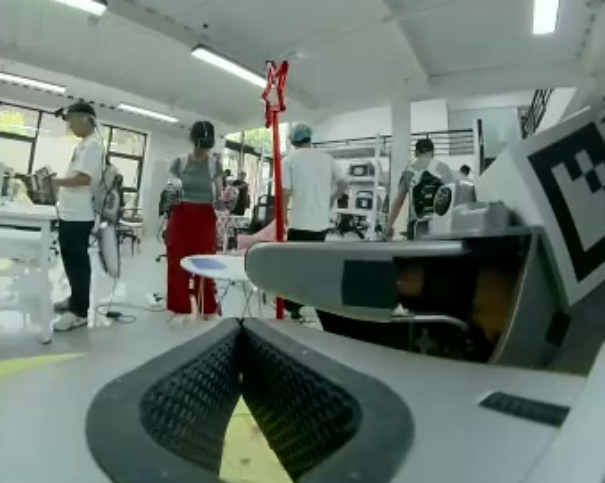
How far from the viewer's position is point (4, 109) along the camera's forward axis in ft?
9.300

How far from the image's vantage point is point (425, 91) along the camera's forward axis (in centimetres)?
350.4

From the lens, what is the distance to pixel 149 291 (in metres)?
2.621

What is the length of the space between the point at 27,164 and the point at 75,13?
383.9 centimetres

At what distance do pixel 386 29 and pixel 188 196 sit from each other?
2.672 metres

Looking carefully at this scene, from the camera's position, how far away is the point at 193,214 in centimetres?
184.6

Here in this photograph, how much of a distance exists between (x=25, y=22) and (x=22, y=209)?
2.921 metres

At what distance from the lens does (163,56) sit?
281.6cm

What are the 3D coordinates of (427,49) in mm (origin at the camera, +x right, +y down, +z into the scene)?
(1660, -2243, 2757)

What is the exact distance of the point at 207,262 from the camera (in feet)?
4.021

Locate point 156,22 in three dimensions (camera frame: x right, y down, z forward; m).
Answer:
(-1.492, -2.363, 2.000)

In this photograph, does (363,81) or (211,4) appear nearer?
(211,4)

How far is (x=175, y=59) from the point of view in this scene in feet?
9.696

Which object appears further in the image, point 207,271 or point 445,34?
point 445,34

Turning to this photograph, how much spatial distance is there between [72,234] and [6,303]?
0.973 m

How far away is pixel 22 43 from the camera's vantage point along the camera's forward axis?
1.778 metres

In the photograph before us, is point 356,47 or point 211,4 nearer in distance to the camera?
point 211,4
